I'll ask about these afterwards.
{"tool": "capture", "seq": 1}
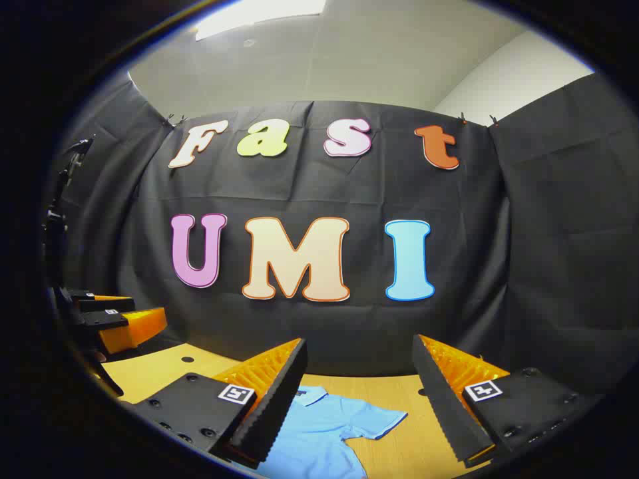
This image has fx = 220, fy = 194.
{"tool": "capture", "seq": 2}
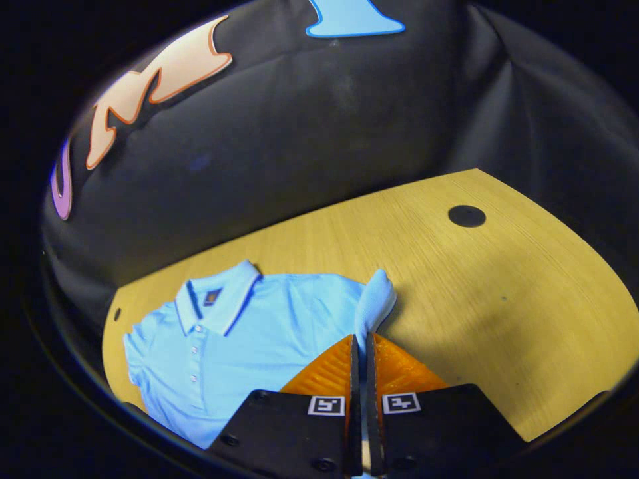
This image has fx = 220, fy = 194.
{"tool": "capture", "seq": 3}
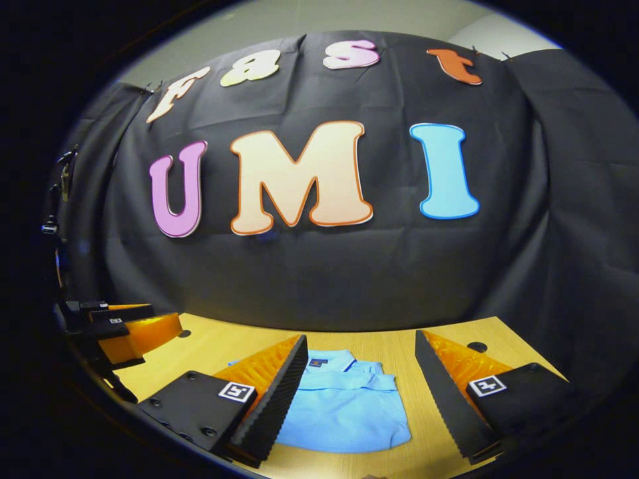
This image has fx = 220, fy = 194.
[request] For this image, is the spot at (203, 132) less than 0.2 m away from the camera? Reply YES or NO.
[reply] NO
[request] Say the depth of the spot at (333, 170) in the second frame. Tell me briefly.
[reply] Looks like 0.336 m.
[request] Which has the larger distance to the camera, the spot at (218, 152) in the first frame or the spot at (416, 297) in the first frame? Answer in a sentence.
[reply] The spot at (218, 152) in the first frame is further away.
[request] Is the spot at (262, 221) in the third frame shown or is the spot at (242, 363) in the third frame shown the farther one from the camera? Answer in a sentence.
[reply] My answer is the spot at (262, 221) in the third frame shown.
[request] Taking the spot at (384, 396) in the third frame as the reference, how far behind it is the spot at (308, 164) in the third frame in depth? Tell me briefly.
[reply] Just about 0.215 m.
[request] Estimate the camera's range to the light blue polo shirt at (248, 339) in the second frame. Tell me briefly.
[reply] About 0.194 m.
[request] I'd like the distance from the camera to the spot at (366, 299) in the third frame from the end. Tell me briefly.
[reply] About 0.647 m.
